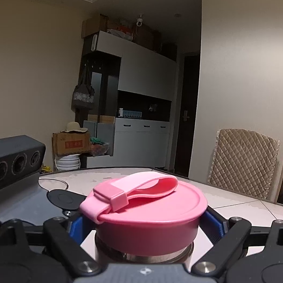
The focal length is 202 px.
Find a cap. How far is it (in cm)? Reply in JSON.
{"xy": [154, 217], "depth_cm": 11.0}
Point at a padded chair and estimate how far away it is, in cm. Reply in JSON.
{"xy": [244, 163], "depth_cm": 113.0}
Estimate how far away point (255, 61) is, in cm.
111.6
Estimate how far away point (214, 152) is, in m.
1.250
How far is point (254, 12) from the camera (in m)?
1.019
